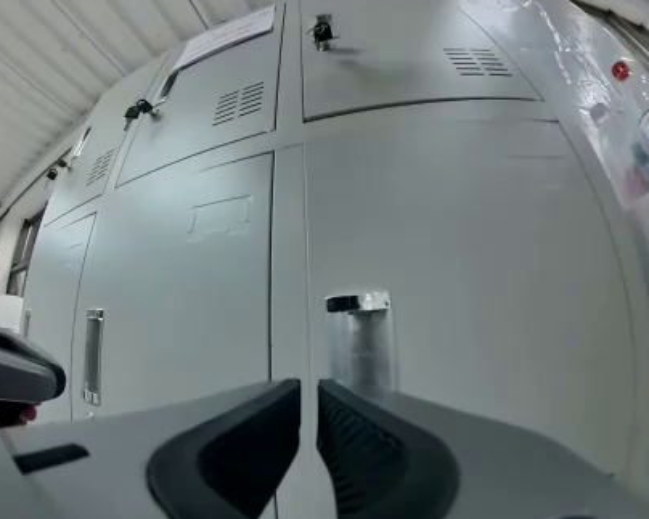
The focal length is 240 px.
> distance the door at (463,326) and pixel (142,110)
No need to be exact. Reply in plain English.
Measured point to point, the door at (463,326) and pixel (142,110) are 0.49 m apart.
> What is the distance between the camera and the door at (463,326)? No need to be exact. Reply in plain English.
In this image, the depth of the door at (463,326) is roughly 0.15 m.
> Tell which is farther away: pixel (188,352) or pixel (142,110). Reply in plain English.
Comparing pixel (188,352) with pixel (142,110), the object at greater depth is pixel (142,110).
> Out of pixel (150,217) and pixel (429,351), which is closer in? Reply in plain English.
Between pixel (150,217) and pixel (429,351), the one closer to the camera is pixel (429,351).
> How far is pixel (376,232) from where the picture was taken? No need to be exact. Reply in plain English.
Pixel (376,232) is at a depth of 0.18 m.
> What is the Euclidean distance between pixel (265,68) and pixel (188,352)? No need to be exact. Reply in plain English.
Pixel (265,68) and pixel (188,352) are 0.36 m apart.
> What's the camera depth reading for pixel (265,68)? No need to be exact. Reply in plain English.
Relative to the camera, pixel (265,68) sits at a depth of 0.28 m.
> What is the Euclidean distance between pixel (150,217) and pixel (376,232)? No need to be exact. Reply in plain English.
A string stretched from pixel (150,217) to pixel (376,232) would measure 0.24 m.
